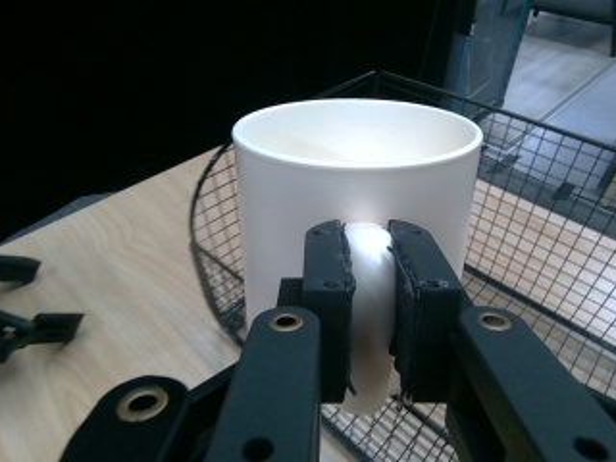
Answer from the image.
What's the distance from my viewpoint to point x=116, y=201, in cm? ~49.9cm.
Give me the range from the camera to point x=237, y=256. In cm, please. ~42.0cm.
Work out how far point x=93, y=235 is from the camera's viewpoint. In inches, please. ~17.9in.
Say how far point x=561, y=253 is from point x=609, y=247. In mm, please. ~54mm.
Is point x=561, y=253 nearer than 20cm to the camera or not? No.
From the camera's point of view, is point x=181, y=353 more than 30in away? No.
